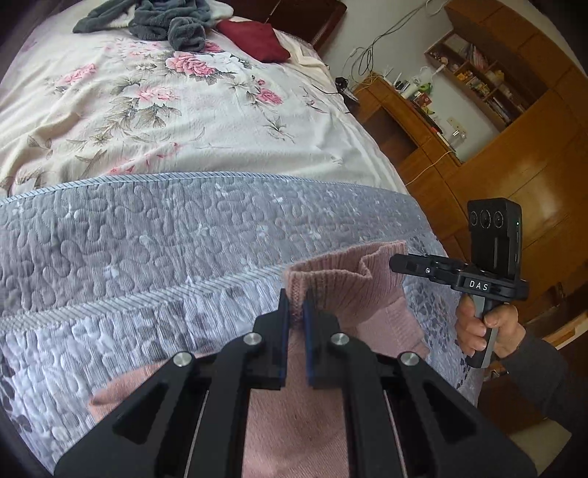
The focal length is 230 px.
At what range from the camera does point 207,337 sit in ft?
0.72

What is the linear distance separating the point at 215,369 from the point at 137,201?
25.3 cm

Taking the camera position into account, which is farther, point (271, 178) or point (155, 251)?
point (271, 178)

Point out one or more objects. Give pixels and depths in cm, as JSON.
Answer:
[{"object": "quilted grey bedspread", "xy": [154, 235], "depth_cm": 23.6}, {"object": "ribbed pink knit", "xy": [341, 283], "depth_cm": 15.2}]

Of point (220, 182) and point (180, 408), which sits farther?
point (220, 182)

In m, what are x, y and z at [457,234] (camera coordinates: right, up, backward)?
(1.172, 0.055, -1.327)

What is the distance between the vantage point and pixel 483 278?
0.15 m

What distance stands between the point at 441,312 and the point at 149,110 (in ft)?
2.55

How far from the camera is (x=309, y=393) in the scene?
0.738 feet

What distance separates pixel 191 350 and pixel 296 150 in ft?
1.33

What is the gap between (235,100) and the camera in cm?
44.3

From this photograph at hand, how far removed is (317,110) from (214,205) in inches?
21.66

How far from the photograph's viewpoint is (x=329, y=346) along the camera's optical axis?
3.05 inches

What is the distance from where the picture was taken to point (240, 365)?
65mm

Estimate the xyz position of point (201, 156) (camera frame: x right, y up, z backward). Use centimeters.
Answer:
(-13.7, 12.4, -29.4)

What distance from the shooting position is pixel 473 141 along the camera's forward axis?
147.9 centimetres

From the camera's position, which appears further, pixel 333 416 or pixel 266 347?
pixel 333 416

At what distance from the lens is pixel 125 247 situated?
0.20m
